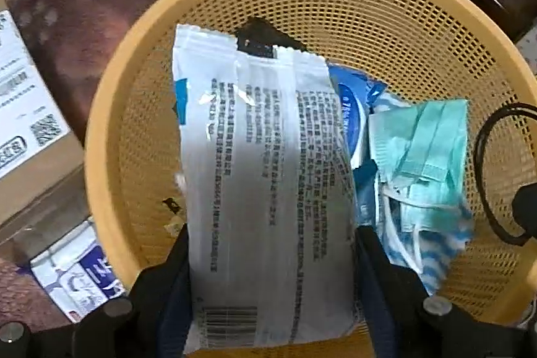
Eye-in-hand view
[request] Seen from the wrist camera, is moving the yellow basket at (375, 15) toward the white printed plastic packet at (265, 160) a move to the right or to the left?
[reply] Left
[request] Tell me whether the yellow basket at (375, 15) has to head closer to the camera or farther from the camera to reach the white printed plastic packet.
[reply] Closer
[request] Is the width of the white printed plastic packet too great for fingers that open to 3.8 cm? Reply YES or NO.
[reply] YES
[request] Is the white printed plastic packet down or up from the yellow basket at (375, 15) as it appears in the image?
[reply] Down
